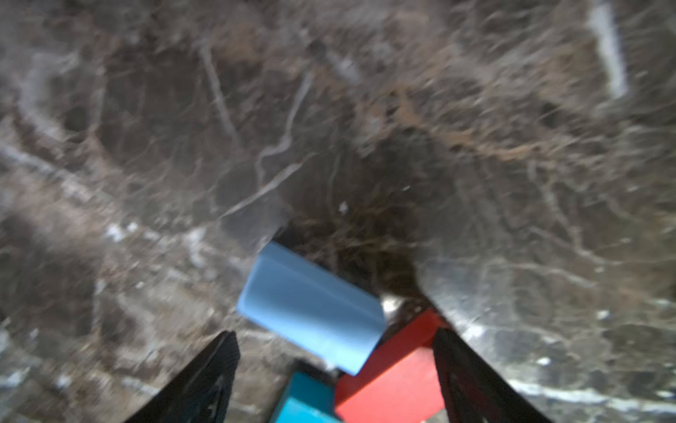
Input: Determine the displacement, expressed in the gripper frame, that brings the fingertips to the red block at pixel (393, 392).
Output: Approximately 2.7cm to the right, 2.9cm down and 0.4cm back.
Input: Determine the displacement, expressed in the gripper frame, that brings the fingertips to the light blue block at pixel (294, 298).
Output: Approximately 1.6cm to the left, 1.2cm up and 0.8cm forward.
